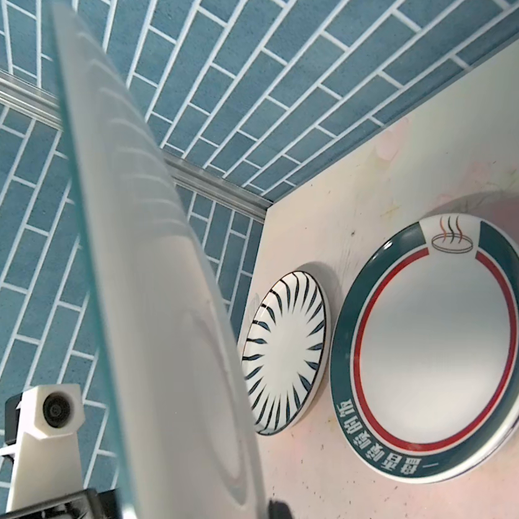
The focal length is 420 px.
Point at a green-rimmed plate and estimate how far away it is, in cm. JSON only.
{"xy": [436, 347], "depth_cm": 33.6}
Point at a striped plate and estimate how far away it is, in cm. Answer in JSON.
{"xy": [284, 350], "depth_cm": 56.4}
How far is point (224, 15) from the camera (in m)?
0.462
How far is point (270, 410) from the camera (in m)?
0.554
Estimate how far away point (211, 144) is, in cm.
69.5
